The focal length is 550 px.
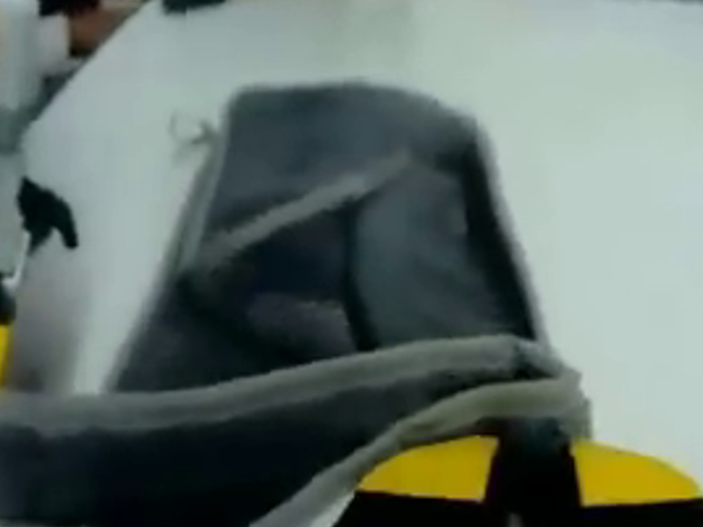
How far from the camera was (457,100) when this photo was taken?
1.382 feet

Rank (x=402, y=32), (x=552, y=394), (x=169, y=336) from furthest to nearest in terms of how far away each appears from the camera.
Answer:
1. (x=402, y=32)
2. (x=169, y=336)
3. (x=552, y=394)

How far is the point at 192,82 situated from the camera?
0.47 meters

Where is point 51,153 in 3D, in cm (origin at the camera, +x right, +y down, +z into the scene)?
(-24.0, -7.3, 38.4)

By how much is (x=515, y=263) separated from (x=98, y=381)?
20.6 centimetres

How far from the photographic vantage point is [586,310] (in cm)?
24.8

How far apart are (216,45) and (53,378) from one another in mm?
412

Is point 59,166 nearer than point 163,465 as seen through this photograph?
No

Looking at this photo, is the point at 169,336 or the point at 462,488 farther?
the point at 169,336

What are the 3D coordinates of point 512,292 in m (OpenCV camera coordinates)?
(0.073, 0.014, 0.248)

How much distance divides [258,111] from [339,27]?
0.26 metres

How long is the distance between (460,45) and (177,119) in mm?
293

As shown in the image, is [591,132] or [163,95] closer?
[591,132]

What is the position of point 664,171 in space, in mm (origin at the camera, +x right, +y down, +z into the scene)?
(215, -61, 337)

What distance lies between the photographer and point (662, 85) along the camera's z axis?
17.93 inches

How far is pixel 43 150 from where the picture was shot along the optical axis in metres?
0.39

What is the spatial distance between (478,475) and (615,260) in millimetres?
220

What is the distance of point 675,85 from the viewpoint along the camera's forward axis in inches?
17.94

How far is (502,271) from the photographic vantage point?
0.839 feet

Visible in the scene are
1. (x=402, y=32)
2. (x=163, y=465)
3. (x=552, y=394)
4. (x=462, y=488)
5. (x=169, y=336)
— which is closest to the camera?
(x=462, y=488)

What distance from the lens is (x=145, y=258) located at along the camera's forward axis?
0.29 meters

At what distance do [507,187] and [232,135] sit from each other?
0.576 feet

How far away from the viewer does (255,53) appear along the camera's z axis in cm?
51.5
